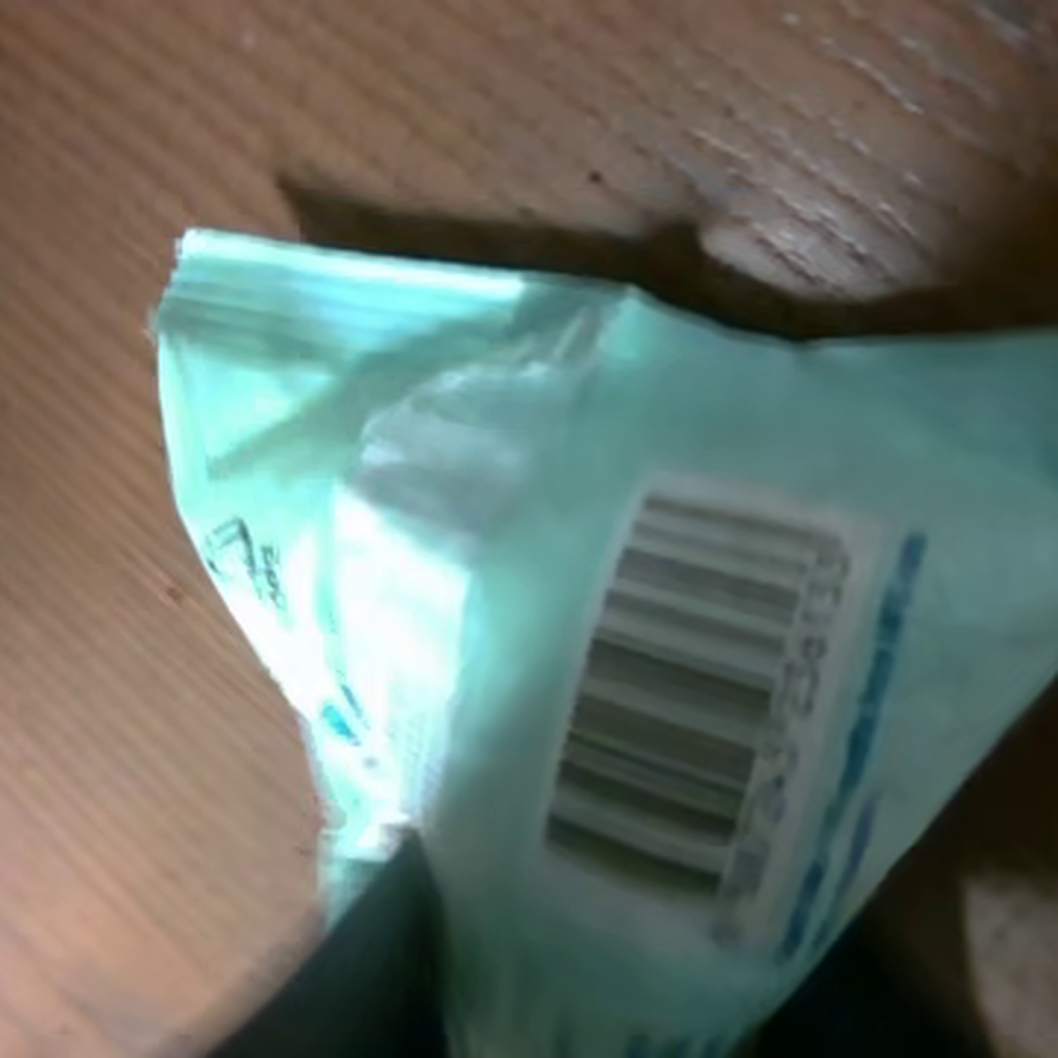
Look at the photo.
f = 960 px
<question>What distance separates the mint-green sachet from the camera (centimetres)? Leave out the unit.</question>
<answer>7</answer>
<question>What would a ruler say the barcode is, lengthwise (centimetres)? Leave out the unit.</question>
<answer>3</answer>
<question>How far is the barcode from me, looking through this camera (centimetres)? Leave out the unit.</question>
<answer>7</answer>
